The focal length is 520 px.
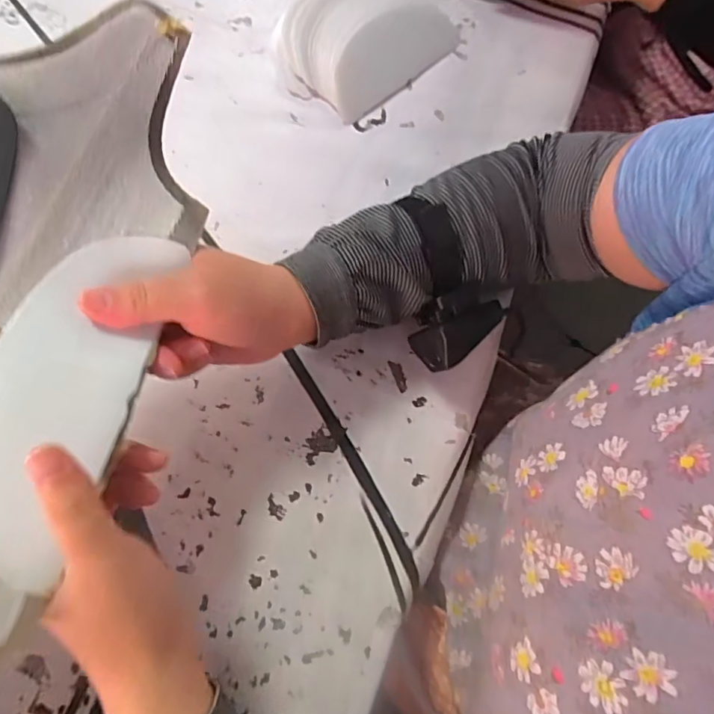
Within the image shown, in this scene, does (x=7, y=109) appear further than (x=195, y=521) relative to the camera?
No

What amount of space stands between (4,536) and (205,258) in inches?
6.21

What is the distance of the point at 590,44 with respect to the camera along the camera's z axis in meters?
0.574

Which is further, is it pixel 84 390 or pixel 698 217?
pixel 698 217

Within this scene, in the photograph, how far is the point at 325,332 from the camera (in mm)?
318

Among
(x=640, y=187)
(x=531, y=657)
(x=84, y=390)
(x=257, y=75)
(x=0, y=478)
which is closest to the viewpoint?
(x=0, y=478)

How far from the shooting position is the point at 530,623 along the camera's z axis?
278 millimetres

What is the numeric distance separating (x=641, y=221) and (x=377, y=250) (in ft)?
0.483

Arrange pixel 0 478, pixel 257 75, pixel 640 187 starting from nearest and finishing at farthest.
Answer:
1. pixel 0 478
2. pixel 640 187
3. pixel 257 75

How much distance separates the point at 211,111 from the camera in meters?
0.453

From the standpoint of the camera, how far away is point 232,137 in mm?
444

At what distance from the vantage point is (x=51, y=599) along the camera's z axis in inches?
8.39

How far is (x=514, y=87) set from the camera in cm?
52.8

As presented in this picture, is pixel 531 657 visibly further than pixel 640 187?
No

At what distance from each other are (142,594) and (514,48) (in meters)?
0.601

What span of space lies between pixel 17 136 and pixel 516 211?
0.995ft

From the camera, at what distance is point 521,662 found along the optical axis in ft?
0.909

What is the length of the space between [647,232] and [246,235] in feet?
0.893

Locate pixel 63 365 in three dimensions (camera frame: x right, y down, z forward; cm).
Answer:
(-14.3, 0.3, 23.6)

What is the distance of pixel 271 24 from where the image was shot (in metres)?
0.503

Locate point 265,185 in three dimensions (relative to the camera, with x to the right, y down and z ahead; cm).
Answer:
(-8.1, -14.8, 42.6)

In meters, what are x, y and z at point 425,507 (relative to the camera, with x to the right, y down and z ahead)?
(0.041, 0.096, 0.358)

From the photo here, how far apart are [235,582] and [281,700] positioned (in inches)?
2.59
